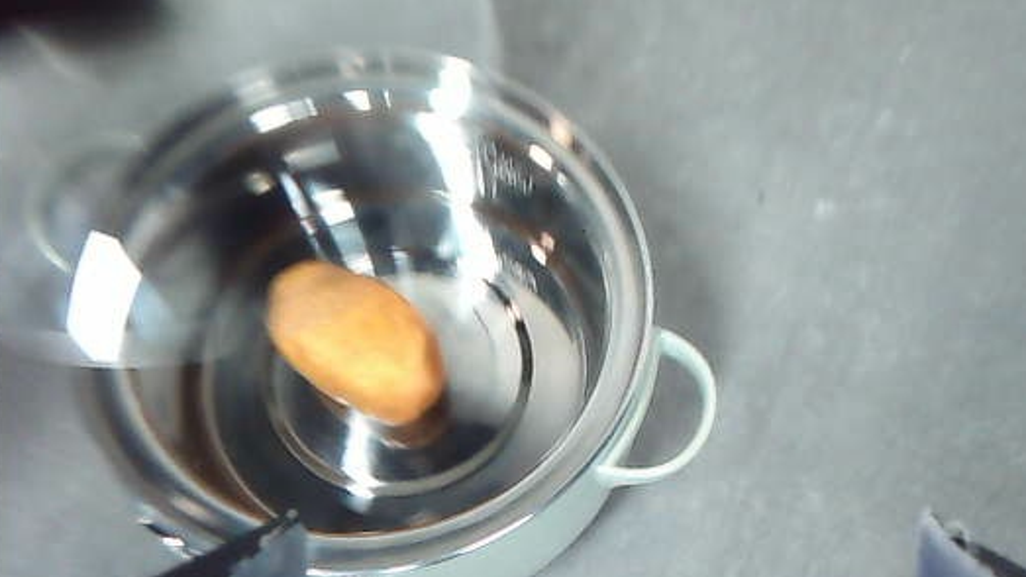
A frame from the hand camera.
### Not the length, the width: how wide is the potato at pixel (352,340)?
5.8cm

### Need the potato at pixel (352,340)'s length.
9.2cm

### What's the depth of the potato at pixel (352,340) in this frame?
39.7cm

